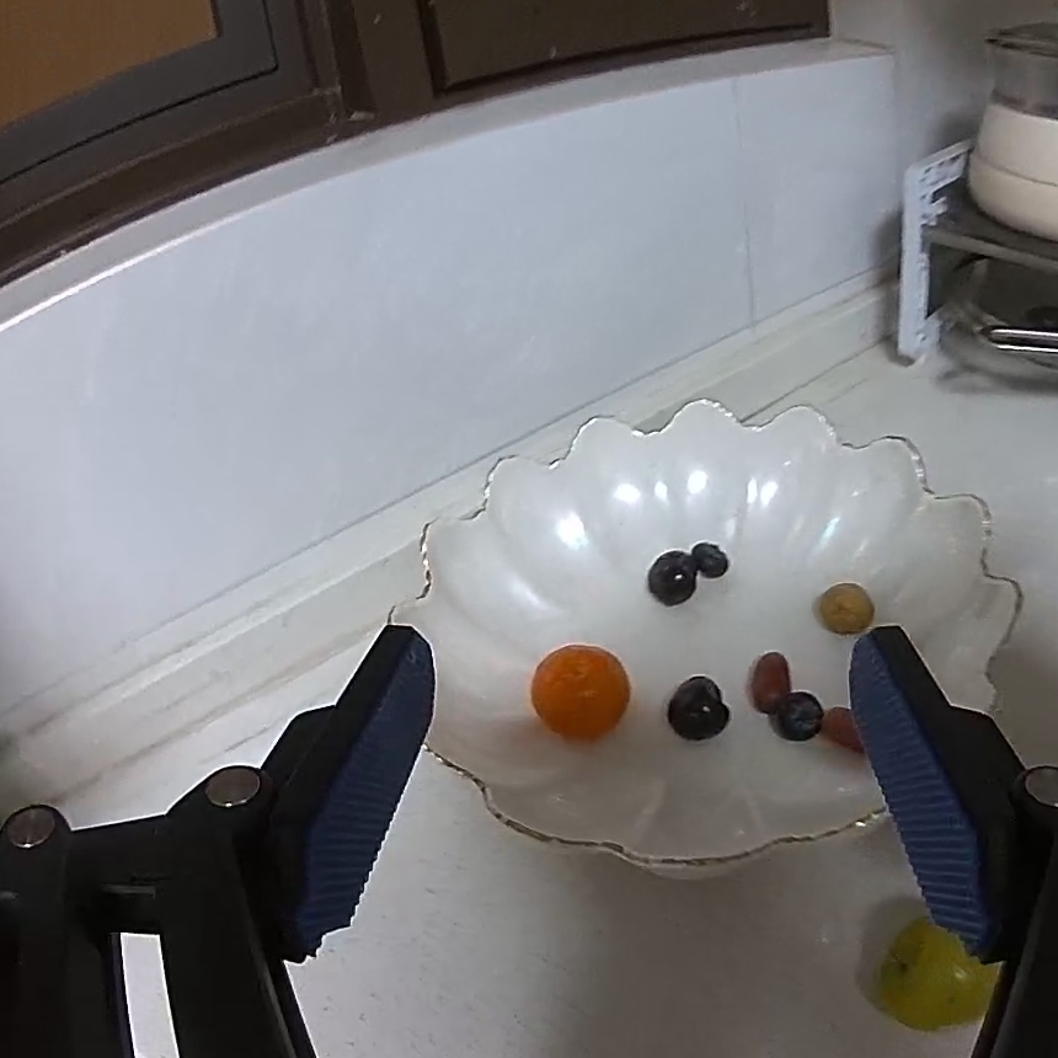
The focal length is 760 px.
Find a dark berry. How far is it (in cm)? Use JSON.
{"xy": [700, 714], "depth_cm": 31.3}
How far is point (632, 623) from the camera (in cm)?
38.8
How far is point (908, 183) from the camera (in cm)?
49.0
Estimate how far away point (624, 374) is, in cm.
48.1
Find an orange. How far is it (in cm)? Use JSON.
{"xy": [577, 692], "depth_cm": 31.7}
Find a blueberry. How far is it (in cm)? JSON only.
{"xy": [673, 575], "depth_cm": 38.4}
